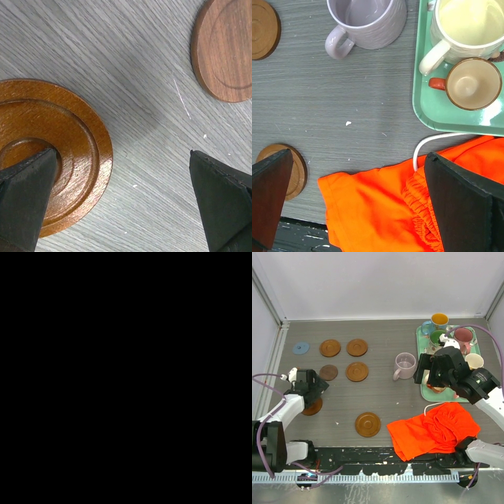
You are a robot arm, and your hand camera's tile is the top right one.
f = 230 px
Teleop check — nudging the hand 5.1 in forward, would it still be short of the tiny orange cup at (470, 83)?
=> Yes
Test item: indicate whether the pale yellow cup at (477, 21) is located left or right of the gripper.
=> Pretty sure it's right.
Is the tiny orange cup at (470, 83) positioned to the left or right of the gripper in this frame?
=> Right!
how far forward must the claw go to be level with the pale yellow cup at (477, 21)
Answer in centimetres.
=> That'd be 23.8 cm.
